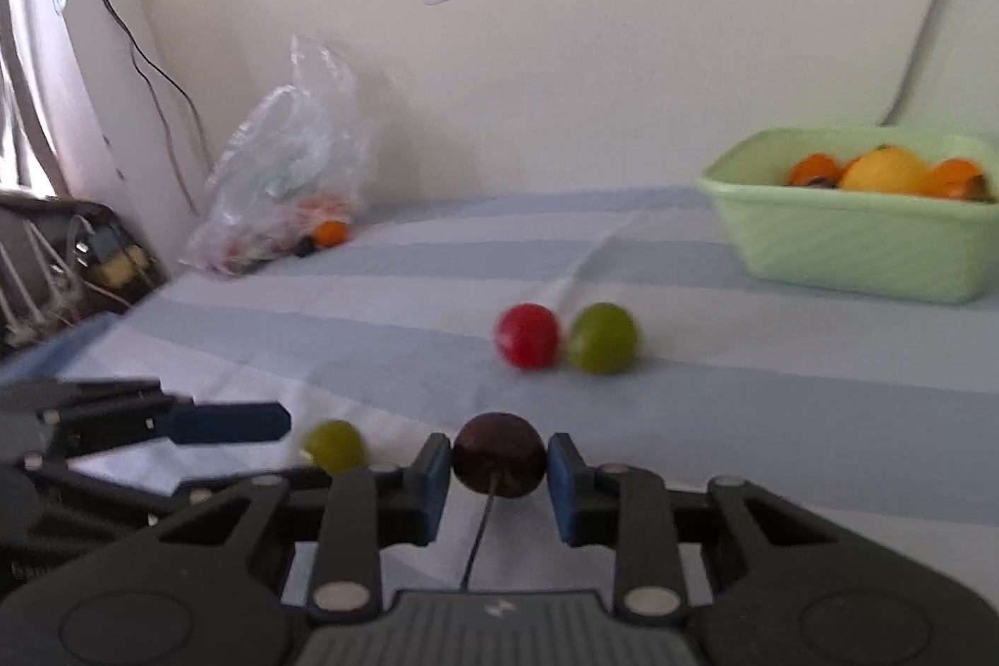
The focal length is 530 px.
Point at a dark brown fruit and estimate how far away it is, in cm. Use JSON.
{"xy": [500, 455], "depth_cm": 13.2}
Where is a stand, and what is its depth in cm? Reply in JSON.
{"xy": [51, 271], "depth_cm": 61.4}
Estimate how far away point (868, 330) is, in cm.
18.3
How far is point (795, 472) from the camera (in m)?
0.142
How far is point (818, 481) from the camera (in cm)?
13.6
